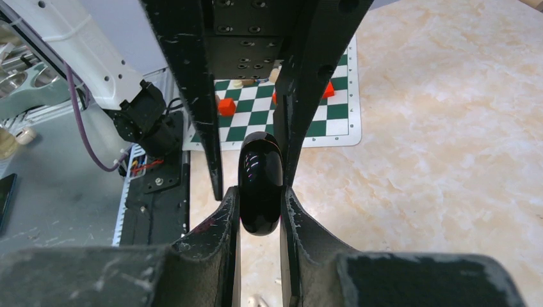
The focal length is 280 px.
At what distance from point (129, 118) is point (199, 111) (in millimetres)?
348

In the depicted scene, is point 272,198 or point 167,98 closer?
point 272,198

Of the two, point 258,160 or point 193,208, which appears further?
point 193,208

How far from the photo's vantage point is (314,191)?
0.411 m

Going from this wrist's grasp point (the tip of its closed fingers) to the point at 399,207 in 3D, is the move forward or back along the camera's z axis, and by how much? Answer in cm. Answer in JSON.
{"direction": "forward", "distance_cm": 21.5}

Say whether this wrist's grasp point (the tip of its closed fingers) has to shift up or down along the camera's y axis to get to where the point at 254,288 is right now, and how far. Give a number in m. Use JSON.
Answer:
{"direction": "down", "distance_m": 0.149}

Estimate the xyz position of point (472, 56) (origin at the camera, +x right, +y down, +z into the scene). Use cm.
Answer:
(35.8, -17.7, 48.9)

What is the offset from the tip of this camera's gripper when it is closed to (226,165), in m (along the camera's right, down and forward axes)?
(-0.075, -0.003, 0.338)

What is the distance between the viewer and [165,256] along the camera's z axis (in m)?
0.034

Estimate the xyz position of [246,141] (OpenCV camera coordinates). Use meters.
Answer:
(-0.013, -0.008, 0.150)

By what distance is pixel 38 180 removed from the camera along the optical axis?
59.4cm

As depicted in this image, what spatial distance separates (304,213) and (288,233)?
0.057ft

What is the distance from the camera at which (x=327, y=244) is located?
75 millimetres

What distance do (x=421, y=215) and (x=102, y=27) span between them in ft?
2.487

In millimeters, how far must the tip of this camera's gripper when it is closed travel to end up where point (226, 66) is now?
78

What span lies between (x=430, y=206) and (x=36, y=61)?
1.267 meters

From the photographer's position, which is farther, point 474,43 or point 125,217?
point 474,43

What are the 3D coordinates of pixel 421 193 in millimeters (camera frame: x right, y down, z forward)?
(200, 51, 367)

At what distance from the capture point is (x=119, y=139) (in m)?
0.611

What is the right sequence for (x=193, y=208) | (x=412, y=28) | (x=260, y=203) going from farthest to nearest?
(x=412, y=28) > (x=193, y=208) > (x=260, y=203)

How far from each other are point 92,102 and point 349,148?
685mm

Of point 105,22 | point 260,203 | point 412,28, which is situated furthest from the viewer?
point 105,22

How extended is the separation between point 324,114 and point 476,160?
235 millimetres

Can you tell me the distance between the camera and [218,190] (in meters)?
0.157

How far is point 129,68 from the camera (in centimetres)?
41.0

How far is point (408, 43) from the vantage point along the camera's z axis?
55.2 centimetres

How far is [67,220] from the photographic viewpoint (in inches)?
19.68
